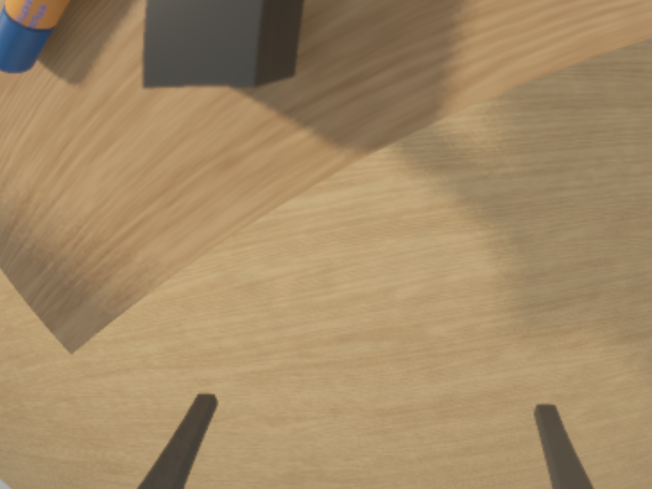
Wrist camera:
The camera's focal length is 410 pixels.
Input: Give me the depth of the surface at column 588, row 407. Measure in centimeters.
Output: 128.6 cm.
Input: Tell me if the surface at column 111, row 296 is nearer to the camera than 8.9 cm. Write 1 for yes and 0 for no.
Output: 0
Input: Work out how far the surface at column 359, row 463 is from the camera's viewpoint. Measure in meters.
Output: 1.606 m.
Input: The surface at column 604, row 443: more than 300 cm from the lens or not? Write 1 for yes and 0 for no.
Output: 0
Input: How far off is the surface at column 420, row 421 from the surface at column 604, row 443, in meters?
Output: 0.904 m.
